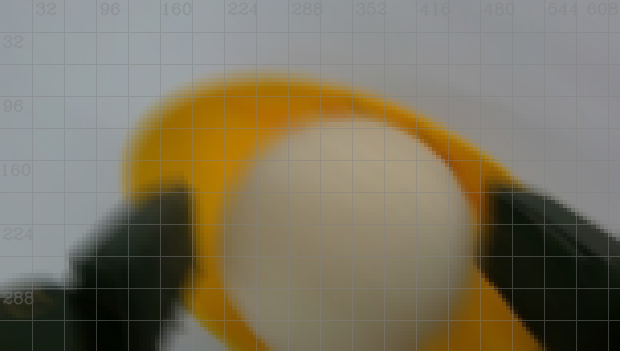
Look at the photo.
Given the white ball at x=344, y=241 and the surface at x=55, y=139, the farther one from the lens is the surface at x=55, y=139.
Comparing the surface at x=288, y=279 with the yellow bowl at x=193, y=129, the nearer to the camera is the surface at x=288, y=279.
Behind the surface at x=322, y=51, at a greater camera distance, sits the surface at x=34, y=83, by 1.1 inches.
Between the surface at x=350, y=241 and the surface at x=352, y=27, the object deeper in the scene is the surface at x=352, y=27.
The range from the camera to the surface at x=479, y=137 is 6.0 inches.
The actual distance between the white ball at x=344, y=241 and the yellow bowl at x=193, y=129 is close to 2.6 inches.
